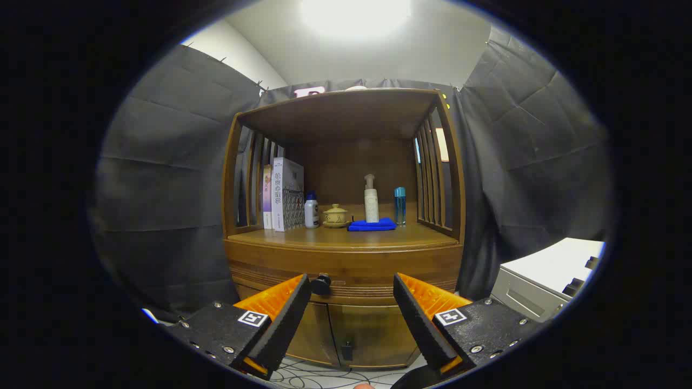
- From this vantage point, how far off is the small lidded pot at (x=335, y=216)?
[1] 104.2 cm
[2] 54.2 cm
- [2] 54.2 cm
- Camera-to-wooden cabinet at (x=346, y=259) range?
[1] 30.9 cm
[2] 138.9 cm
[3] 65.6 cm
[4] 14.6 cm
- [1] 30.9 cm
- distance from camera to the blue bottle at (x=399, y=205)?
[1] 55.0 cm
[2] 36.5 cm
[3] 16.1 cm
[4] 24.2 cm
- [1] 55.0 cm
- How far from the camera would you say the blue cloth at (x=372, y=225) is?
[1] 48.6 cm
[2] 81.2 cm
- [1] 48.6 cm
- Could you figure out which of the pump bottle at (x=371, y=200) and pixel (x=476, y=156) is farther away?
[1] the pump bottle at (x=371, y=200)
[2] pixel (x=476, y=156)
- [2] pixel (x=476, y=156)
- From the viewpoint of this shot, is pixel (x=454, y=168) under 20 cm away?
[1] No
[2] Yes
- [1] No
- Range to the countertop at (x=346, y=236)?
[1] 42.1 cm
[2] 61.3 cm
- [1] 42.1 cm
